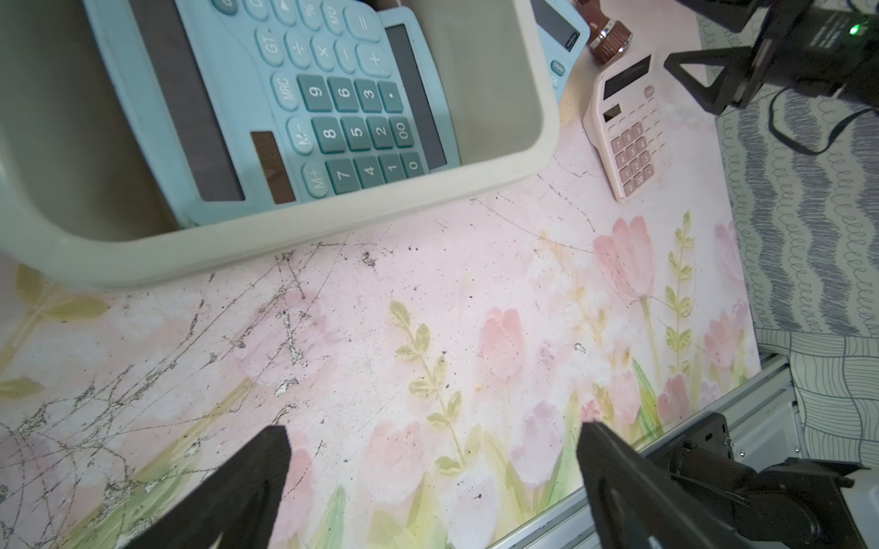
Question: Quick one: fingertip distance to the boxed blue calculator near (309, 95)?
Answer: Around 6.4 in

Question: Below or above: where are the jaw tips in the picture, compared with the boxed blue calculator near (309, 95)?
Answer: Below

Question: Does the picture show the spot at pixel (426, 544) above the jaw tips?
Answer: No

